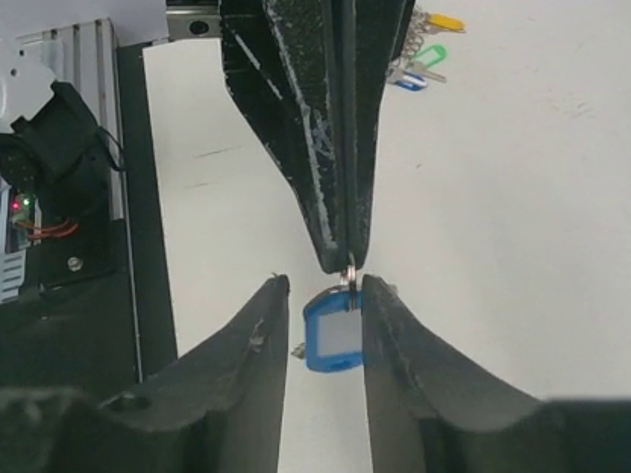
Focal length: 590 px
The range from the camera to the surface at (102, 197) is 23.7 inches.
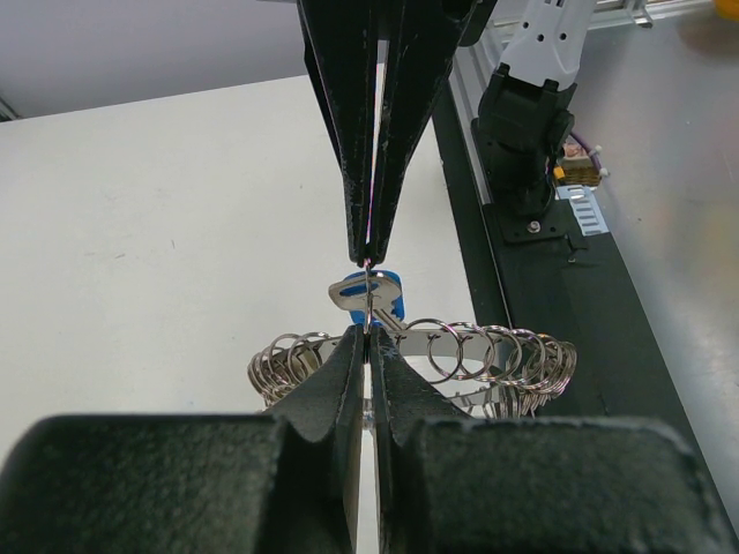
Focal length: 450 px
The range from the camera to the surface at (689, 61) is 24.0 inches.
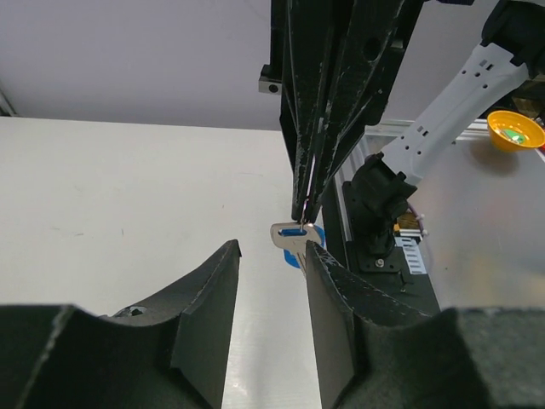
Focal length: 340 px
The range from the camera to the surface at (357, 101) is 6.0 inches.
